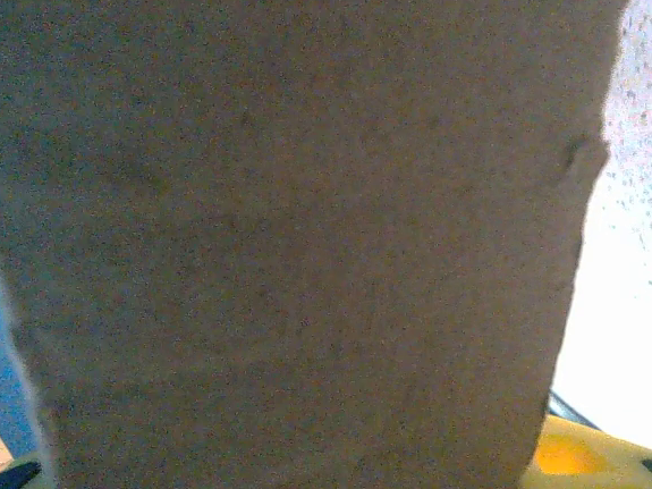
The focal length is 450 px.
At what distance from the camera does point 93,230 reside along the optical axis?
43 mm

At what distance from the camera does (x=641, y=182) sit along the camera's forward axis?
21.2 centimetres

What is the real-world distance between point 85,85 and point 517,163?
45 millimetres

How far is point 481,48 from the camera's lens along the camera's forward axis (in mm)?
45

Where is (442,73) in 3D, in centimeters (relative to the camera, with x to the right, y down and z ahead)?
(1.2, -1.8, 4.6)

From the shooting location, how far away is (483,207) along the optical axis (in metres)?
0.050

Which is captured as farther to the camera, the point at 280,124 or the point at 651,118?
the point at 651,118

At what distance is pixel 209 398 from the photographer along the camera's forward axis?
49mm

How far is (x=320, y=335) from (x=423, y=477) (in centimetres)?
2.6

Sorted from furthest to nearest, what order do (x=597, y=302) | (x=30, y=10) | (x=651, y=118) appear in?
(x=597, y=302), (x=651, y=118), (x=30, y=10)

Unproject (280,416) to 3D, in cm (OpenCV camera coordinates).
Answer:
(-0.5, 2.0, 5.1)

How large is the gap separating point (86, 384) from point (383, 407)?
0.033m

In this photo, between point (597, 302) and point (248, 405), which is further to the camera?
point (597, 302)

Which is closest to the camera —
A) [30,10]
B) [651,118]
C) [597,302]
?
[30,10]

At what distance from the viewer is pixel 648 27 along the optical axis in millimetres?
170

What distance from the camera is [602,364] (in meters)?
0.349

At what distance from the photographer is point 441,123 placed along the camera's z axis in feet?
0.154

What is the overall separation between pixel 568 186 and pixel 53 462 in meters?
0.065

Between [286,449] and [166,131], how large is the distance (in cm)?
3.8

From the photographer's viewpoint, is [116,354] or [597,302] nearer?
[116,354]

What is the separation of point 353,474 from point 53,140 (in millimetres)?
49

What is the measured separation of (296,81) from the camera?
43 millimetres

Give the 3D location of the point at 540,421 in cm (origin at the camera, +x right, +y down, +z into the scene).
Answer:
(3.0, 2.5, 6.2)
